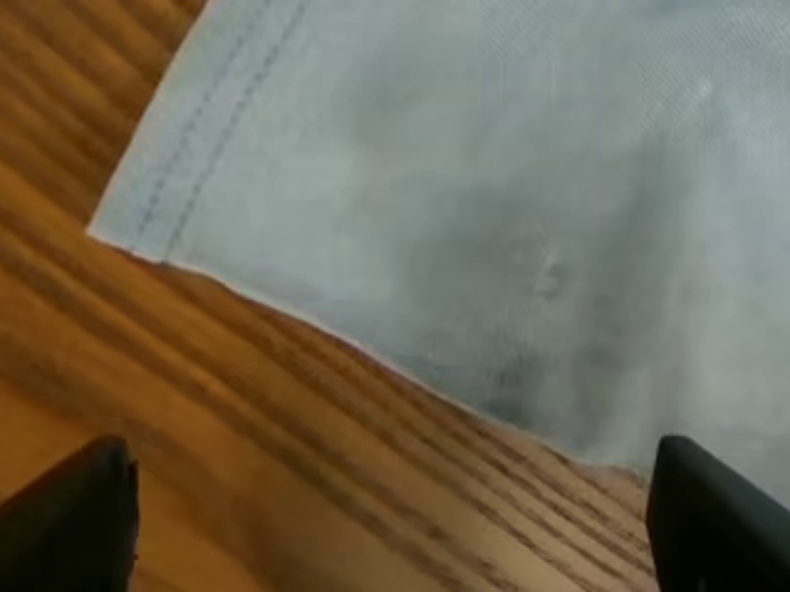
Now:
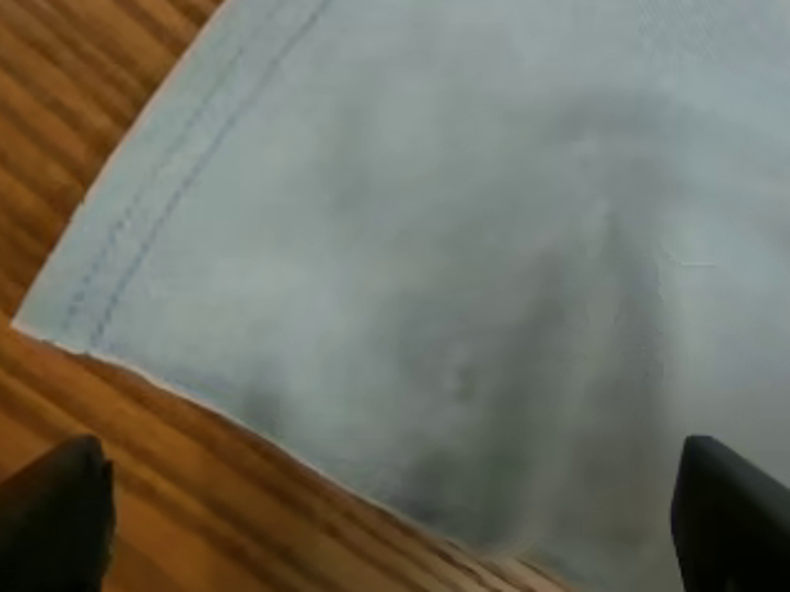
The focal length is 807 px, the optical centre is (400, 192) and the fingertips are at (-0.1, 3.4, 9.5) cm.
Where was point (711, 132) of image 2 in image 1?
out of view
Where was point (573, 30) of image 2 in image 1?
out of view
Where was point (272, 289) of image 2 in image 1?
[351, 190]
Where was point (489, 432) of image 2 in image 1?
[584, 331]
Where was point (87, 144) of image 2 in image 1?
[143, 27]
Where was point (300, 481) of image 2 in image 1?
[372, 385]
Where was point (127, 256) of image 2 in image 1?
[201, 157]
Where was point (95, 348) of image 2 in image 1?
[173, 255]
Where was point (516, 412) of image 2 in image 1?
[612, 309]
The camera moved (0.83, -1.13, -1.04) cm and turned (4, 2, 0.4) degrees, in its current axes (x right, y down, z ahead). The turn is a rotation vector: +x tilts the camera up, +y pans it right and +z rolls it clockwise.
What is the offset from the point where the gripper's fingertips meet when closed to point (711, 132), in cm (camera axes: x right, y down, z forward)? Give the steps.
Same point in image 1: out of view, so can't triangulate
Estimated depth: about 17.0 cm
Right of the camera = (x - centre x) * depth / focal length = (711 - 400) * 17.0 / 807 = 6.6 cm
Down from the camera = (y - centre y) * depth / focal length = (132 - 192) * 17.0 / 807 = -1.3 cm
From the fingertips = (right, down, depth) - fingertips = (6.6, -1.3, 17.0) - (-0.1, 3.4, 9.5) = (6.7, -4.7, 7.5) cm
Between the fingers? no
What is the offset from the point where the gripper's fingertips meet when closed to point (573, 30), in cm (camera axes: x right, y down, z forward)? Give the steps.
Same point in image 1: out of view, so can't triangulate
Estimated depth: about 16.0 cm
Right of the camera = (x - centre x) * depth / focal length = (573 - 400) * 16.0 / 807 = 3.4 cm
Down from the camera = (y - centre y) * depth / focal length = (30 - 192) * 16.0 / 807 = -3.2 cm
From the fingertips = (right, down, depth) - fingertips = (3.4, -3.2, 16.0) - (-0.1, 3.4, 9.5) = (3.5, -6.6, 6.5) cm
Between the fingers? no
